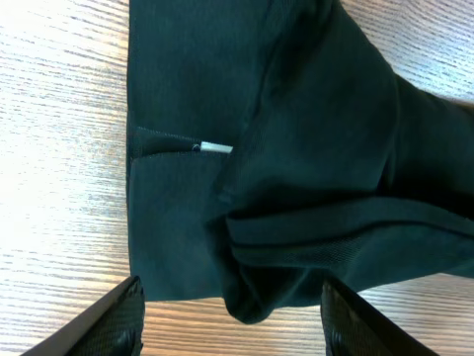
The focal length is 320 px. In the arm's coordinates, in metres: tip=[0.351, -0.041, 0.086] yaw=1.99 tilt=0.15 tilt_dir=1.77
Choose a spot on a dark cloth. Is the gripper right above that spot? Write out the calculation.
Dark cloth: pixel (376, 188)
Where the gripper would land: (211, 168)
Offset right in the image ≈ 0.096 m
Offset up in the image ≈ -0.018 m
Image right, in the arm's axes = (cos(yaw), sin(yaw)) = (cos(1.99), sin(1.99)) = (-0.407, 0.913)
Image up, in the arm's axes = (-sin(yaw), cos(yaw)) = (-0.913, -0.407)
Move = offset right * image right + offset up * image up = 0.096 * (-0.407, 0.913) + (-0.018) * (-0.913, -0.407) = (-0.023, 0.095) m
Goal = tip + move = (0.351, -0.041) + (-0.023, 0.095) = (0.328, 0.054) m
Distance to move = sqrt((-0.023)^2 + 0.095^2) = 0.098 m
Lined up (within 0.02 m)? 0.098 >= 0.02, so no
